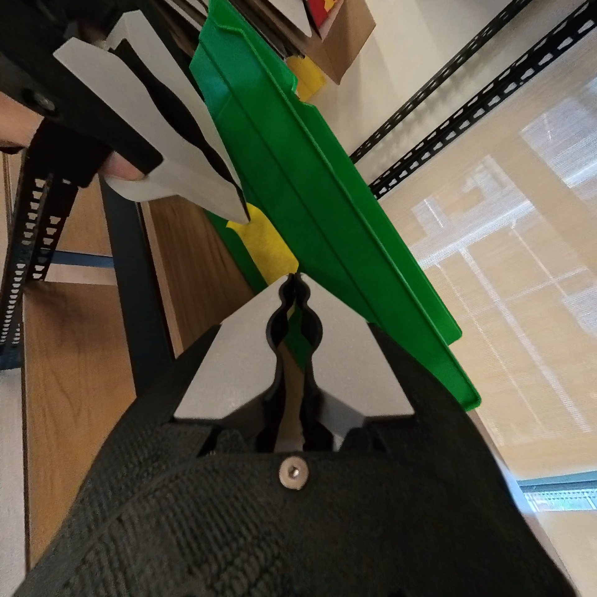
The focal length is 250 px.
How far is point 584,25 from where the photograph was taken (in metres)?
0.454

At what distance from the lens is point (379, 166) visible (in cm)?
68.1

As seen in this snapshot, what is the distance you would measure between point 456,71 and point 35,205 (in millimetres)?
936

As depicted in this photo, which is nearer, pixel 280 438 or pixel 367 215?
pixel 280 438

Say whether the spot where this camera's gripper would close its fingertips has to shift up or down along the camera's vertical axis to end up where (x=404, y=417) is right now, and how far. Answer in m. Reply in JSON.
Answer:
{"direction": "down", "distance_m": 0.044}

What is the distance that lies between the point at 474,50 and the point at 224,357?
83.4 cm

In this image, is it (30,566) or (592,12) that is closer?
(30,566)

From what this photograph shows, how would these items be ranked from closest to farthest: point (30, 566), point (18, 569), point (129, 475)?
point (129, 475)
point (30, 566)
point (18, 569)

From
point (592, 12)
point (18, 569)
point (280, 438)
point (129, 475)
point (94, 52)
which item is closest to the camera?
point (129, 475)

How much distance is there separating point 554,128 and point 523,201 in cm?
13.7

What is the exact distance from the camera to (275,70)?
21.1cm

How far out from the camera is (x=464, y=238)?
0.565 m

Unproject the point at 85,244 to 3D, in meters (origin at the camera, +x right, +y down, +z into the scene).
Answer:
(-0.537, -0.135, 0.631)

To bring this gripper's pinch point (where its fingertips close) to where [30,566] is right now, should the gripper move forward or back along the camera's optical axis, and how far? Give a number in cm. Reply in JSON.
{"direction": "forward", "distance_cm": 20.9}

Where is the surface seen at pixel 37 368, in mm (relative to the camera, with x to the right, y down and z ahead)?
(-483, 129, 464)

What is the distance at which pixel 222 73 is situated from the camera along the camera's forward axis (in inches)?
6.20

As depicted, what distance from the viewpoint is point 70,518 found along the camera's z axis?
0.048m

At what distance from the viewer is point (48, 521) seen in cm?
39.1

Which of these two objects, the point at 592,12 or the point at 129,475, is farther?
the point at 592,12

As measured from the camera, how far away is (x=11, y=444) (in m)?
0.757

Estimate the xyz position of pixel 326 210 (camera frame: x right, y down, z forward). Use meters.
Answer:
(0.016, -0.052, 0.147)

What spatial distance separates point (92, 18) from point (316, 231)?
0.435 ft

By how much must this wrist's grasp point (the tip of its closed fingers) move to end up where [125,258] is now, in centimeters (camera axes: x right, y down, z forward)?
(-12.2, -1.5, 2.6)

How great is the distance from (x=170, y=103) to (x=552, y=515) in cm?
82.1

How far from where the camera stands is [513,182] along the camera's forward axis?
1.692ft

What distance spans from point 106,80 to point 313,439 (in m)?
0.205

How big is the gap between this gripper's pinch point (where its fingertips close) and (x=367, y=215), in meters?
0.115
